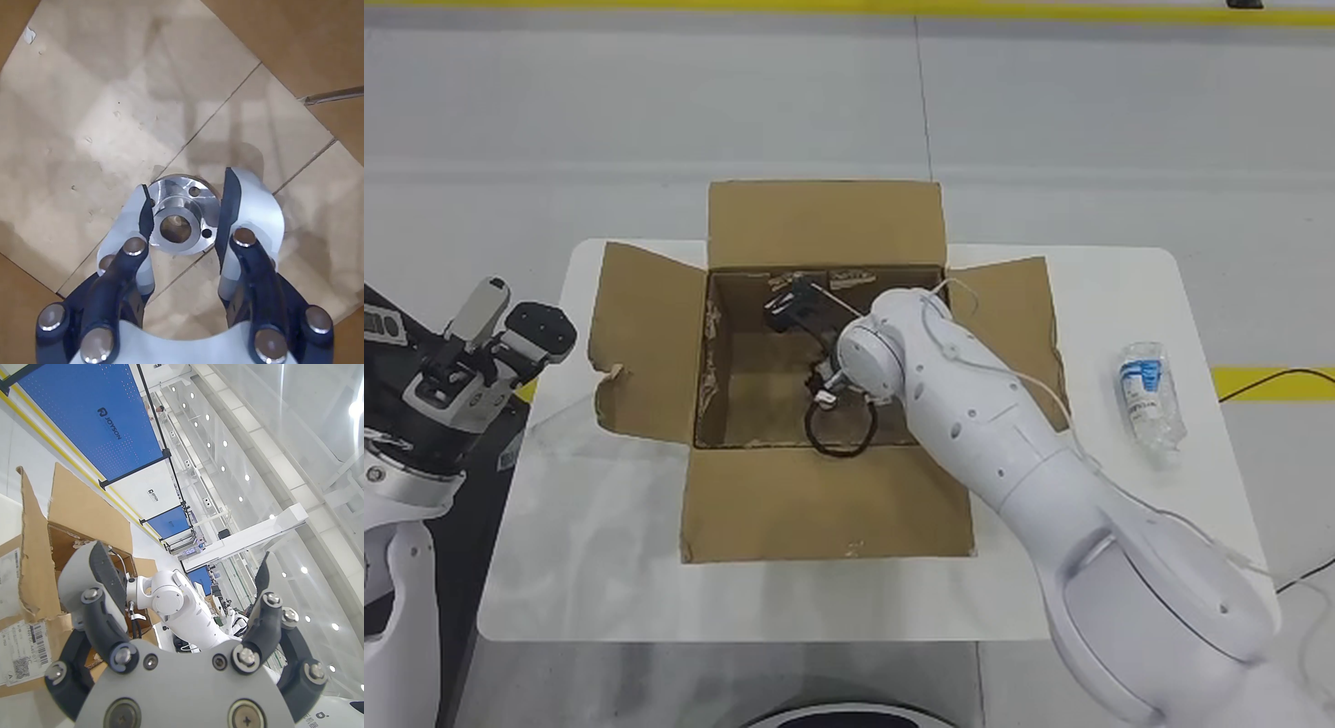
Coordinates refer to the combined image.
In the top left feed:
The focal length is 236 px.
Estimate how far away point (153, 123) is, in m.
0.14
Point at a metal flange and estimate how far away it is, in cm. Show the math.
Pixel: (177, 224)
Edge pixels: (183, 174), (186, 255)
Size in the image = sqrt((186 - 183)^2 + (255 - 174)^2) = 81 px
Actual size: about 5.4 cm
Depth = focal length * actual size / size in the image = 236 * 5.4 / 81 = 15.7 cm
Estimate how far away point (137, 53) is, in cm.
13.2
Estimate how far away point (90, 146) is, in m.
0.15
